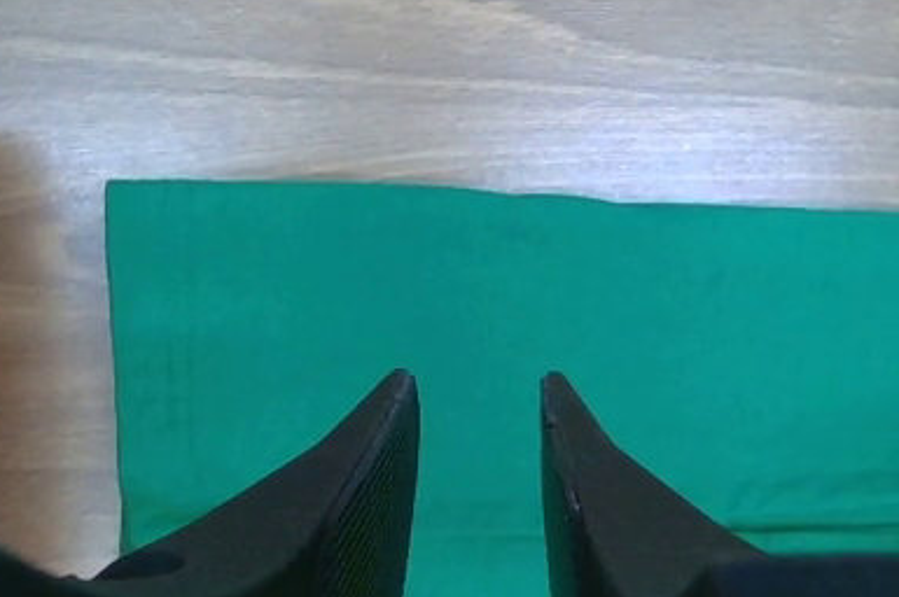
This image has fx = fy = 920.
<question>In 3D, how far are the fingertips from the green cloth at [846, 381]? A rough figure will do.</question>
<answer>Approximately 0.21 meters.</answer>
